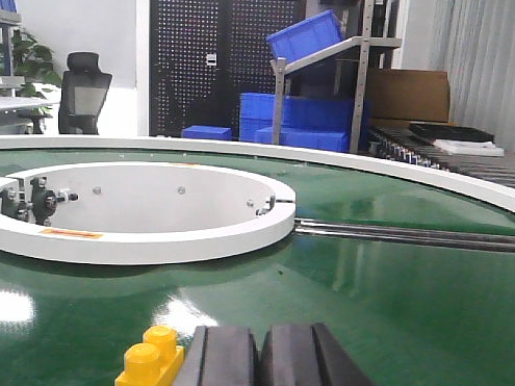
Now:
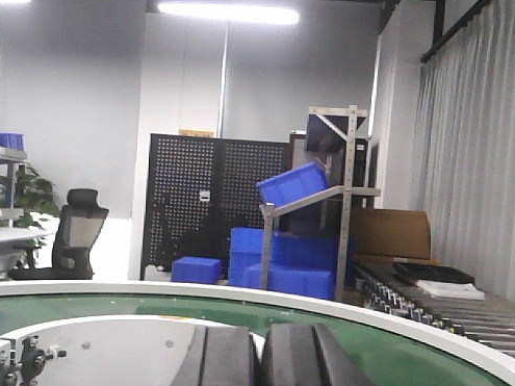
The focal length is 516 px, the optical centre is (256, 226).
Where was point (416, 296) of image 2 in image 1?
[433, 153]
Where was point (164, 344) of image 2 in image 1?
[176, 191]
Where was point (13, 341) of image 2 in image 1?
[20, 180]
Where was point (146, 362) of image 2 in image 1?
[158, 208]
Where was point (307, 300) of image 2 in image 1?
[321, 153]
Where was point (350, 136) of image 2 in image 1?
out of view
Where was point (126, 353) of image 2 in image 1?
[138, 199]
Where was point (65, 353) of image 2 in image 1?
[76, 196]
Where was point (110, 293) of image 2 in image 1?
[119, 149]
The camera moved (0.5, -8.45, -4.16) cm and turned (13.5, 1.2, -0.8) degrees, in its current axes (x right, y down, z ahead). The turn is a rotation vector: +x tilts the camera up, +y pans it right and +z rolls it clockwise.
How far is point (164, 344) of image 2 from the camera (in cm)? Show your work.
Same point in image 1: (176, 191)
Lens distortion: small
Corrected for the turn = (176, 191) rotated by (-13.5, -1.2, 0.8) degrees = (163, 312)
Shift in y = 312 − 344 = -32 px
Pixels from centre = 312 − 226 = 86 px
Depth = (focal length × move down − pixels from centre × move ahead) ÷ shift = (516 × (-8.45) − 86 × (-4.16)) ÷ (-32) = (-4360.2 − (-357.76)) ÷ (-32) = -4002.44 ÷ (-32) = 125.1 cm
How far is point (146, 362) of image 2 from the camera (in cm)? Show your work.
Same point in image 1: (158, 208)
Lens distortion: small
Corrected for the turn = (158, 208) rotated by (-13.5, -1.2, 0.8) degrees = (144, 330)
Shift in y = 330 − 362 = -32 px
Pixels from centre = 330 − 226 = 104 px
Depth = (focal length × move down − pixels from centre × move ahead) ÷ shift = (516 × (-8.45) − 104 × (-4.16)) ÷ (-32) = (-4360.2 − (-432.64)) ÷ (-32) = -3927.56 ÷ (-32) = 122.7 cm
